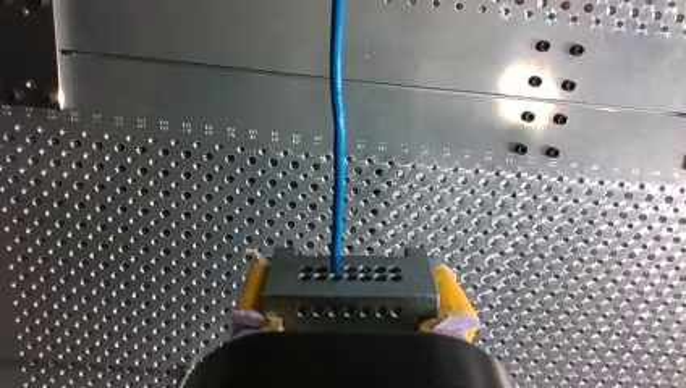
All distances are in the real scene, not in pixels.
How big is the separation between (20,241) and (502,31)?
49.1 centimetres

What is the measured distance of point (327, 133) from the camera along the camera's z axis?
445 mm

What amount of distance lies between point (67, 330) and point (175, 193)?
195 millimetres

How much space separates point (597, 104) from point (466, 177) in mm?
131

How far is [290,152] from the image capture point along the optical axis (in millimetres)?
450

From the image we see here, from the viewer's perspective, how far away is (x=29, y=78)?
1.388ft

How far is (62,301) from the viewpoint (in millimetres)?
495

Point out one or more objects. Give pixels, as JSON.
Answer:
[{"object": "dark connector", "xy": [348, 293]}]

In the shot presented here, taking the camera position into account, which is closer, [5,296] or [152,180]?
[152,180]

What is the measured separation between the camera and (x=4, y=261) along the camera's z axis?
1.576ft

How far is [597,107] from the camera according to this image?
0.442m

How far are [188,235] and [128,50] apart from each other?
175mm

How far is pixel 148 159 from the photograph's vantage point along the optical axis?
45.1cm

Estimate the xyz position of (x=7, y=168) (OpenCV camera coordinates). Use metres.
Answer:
(-0.313, -0.036, 0.452)

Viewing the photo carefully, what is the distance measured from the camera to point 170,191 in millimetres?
460

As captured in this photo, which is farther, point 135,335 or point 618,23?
point 135,335

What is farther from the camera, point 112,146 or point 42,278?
point 42,278

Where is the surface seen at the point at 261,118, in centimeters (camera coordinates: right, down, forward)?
(-7.6, -8.0, 44.0)
